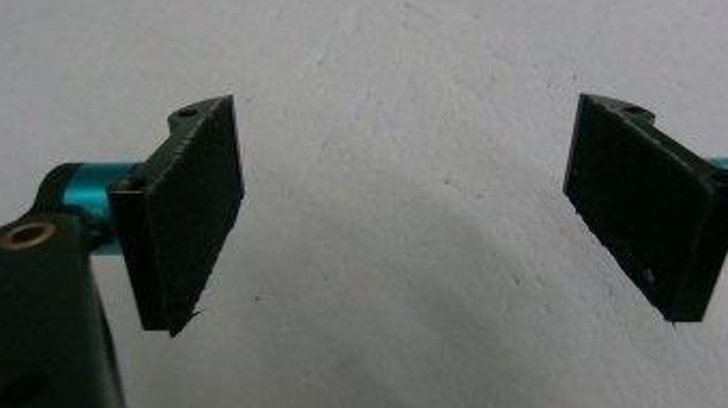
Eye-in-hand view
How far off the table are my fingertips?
About 1.7 cm
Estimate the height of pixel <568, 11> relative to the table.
About 0.0 cm
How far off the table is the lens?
About 11.6 cm
